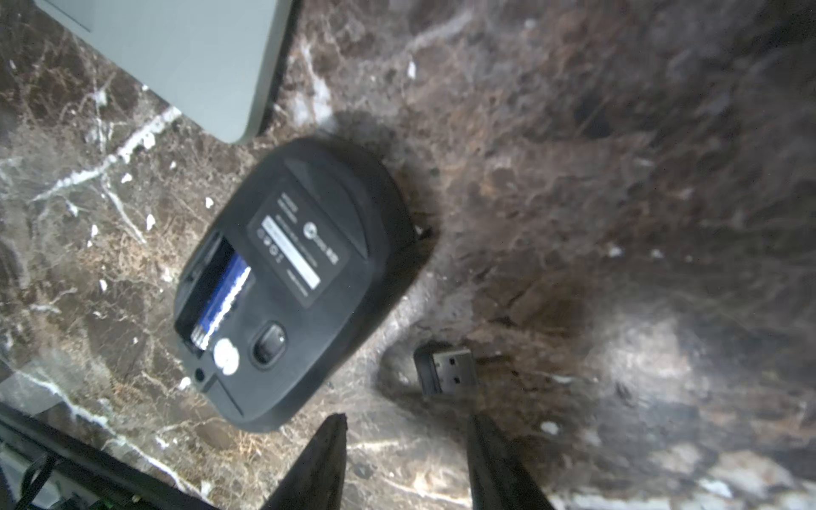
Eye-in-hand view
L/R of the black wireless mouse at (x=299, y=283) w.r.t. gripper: Left.
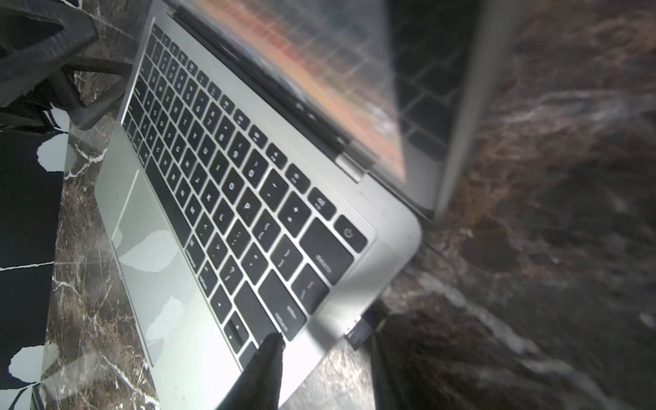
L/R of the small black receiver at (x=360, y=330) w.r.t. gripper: Right.
